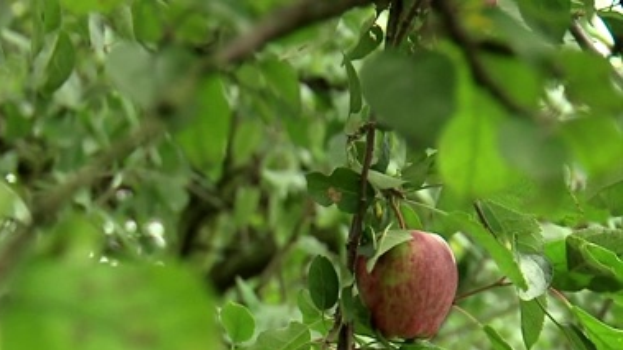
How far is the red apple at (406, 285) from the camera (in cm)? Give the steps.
Endpoints: (411, 230), (410, 339)
Physical size ≈ 6.9 cm
Apparent size = sqrt((411 - 410)^2 + (339 - 230)^2) = 109 px
Focal length ≈ 3910 px
Distance from the camera = focal length * physical size / apparent size = 3910 * 6.9 / 109 = 247.5 cm
